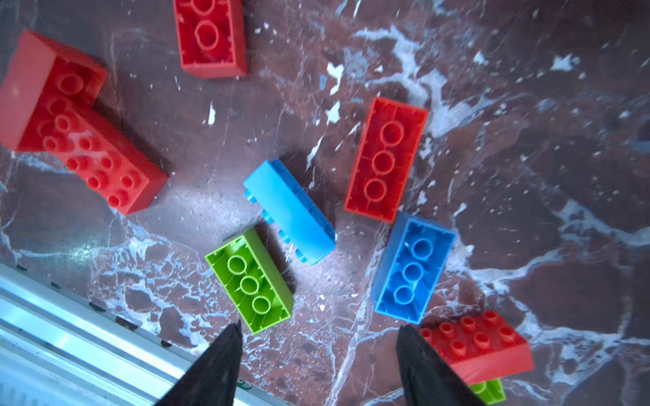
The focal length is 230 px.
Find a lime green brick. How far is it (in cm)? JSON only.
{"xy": [488, 389], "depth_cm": 16.7}
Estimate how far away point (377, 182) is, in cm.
14.2
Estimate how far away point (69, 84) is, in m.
0.14
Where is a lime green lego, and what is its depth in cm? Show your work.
Location: (242, 265)
Edges: (227, 241), (277, 322)
Apparent size = √((277 − 227)² + (322 − 241)²) = 95 px
Real size ≈ 6.5 cm
Distance from the camera = focal length × real size / apparent size = 230 × 6.5 / 95 = 15.7 cm
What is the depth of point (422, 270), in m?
0.15
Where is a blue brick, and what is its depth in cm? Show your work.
Location: (274, 189)
Edges: (255, 170), (326, 254)
Apparent size = √((326 − 255)² + (254 − 170)²) = 110 px
Real size ≈ 6.3 cm
Distance from the camera = focal length × real size / apparent size = 230 × 6.3 / 110 = 13.2 cm
